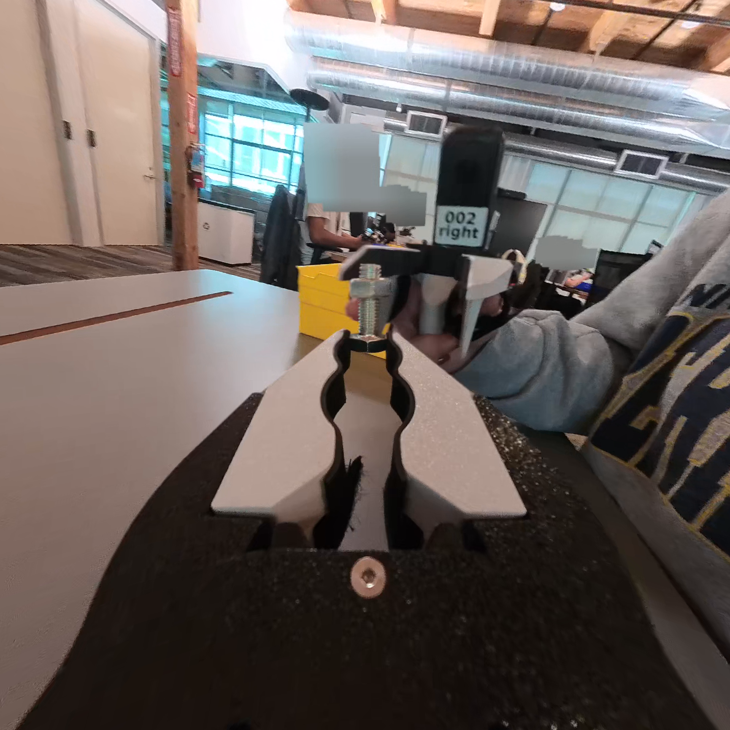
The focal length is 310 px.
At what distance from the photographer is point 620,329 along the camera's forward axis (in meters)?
0.340

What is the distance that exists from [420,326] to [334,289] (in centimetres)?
22.1

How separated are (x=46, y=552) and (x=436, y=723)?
0.199 m

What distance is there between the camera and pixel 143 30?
3554mm

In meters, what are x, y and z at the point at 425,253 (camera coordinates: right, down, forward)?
(0.044, -0.082, 0.224)

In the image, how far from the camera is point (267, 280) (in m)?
2.021

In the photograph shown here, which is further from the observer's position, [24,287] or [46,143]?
[46,143]

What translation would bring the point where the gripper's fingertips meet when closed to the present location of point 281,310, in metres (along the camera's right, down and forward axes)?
(-0.162, -0.090, 0.443)

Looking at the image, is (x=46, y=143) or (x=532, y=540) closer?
(x=532, y=540)

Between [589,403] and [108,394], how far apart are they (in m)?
0.464

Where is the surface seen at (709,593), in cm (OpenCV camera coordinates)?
(20.9, 13.9, 18.6)

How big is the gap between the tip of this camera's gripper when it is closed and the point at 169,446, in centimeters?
17.5

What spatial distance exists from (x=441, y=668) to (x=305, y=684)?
0.018 metres

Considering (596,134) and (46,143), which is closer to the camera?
(46,143)

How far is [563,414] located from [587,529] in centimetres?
32.1

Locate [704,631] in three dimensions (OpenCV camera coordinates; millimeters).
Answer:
(198, 156, 179)

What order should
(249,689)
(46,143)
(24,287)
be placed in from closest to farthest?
(249,689), (24,287), (46,143)

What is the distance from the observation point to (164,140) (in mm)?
4303

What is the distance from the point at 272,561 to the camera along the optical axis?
52 mm

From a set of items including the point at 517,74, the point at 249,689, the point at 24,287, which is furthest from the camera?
the point at 517,74

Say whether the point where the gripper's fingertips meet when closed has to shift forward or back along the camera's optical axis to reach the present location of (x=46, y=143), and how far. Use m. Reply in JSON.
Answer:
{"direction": "forward", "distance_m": 2.875}

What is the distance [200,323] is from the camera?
1.468 ft

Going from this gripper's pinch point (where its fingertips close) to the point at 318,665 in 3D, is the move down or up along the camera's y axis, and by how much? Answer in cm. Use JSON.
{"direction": "down", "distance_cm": 5.6}

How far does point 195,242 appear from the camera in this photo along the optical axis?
11.110ft

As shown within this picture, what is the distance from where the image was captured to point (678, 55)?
11.256 ft

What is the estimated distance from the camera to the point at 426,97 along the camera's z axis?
4.357 meters

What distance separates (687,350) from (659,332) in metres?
0.032
